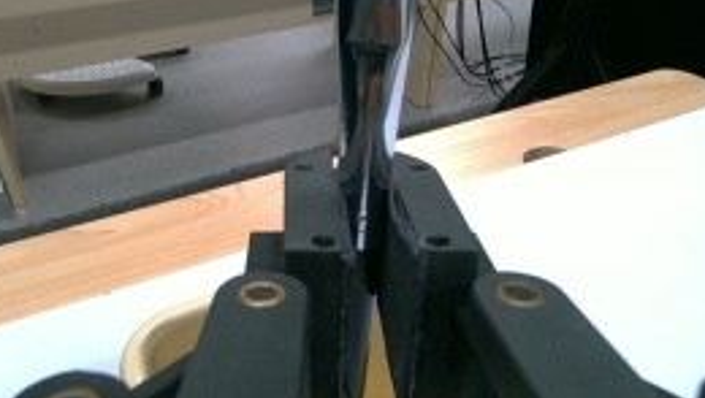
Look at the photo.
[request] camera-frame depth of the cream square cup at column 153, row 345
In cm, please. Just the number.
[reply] 16.1
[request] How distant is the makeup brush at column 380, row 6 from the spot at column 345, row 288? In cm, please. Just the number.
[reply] 3.9
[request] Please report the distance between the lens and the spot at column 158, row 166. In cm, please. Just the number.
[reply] 150.3
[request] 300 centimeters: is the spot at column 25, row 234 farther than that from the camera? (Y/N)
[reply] N.
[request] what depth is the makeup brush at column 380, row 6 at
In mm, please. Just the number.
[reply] 80
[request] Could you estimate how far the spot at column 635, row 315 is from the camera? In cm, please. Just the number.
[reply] 32.8
